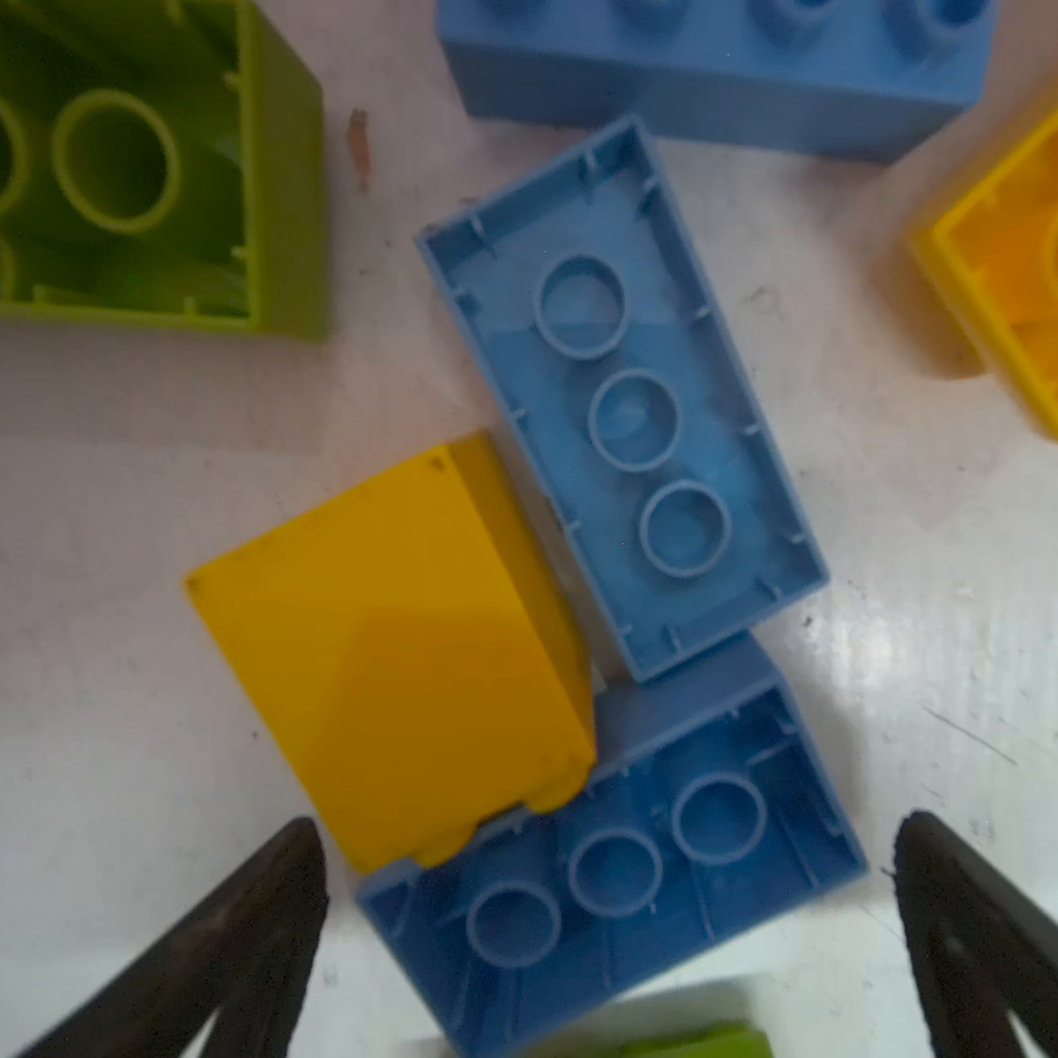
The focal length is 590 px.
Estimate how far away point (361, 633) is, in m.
0.07
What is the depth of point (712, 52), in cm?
6.8
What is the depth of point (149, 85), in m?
0.08
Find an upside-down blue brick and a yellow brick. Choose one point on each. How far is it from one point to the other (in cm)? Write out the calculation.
Upside-down blue brick: at (665, 880), depth ≈ 9.1 cm
Yellow brick: at (391, 642), depth ≈ 6.5 cm
Gap in the image plane ≈ 5.1 cm
Depth gap = 9.1 - 6.5 = 2.6 cm
Straight-line distance = sqrt(gap in the image plane^2 + depth gap^2) = sqrt(5.1^2 + 2.6^2) = 5.7 cm
